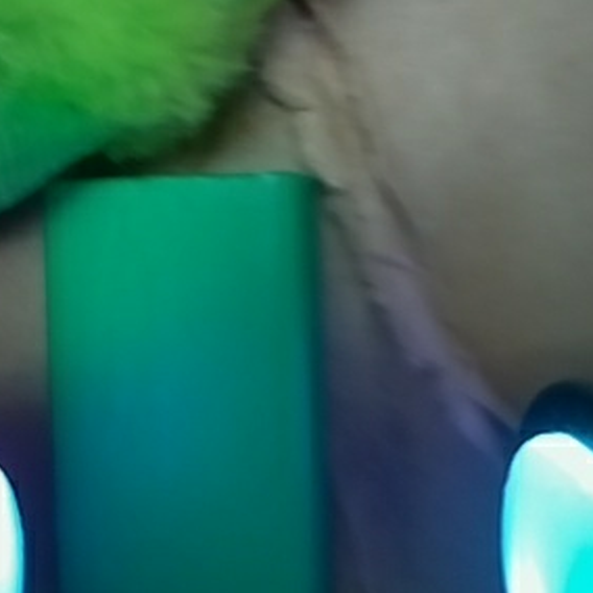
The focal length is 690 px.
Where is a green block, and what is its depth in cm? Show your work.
Location: (182, 280)
Edge pixels: (55, 442), (320, 434)
Size in pixels = √((320 - 55)² + (442 - 434)²) = 265 px
True size ≈ 3.3 cm
Depth = focal length · true size / size in pixels = 690 · 3.3 / 265 = 8.6 cm
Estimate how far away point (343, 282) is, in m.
0.10
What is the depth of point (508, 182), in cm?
10.0
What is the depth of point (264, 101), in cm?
9.6
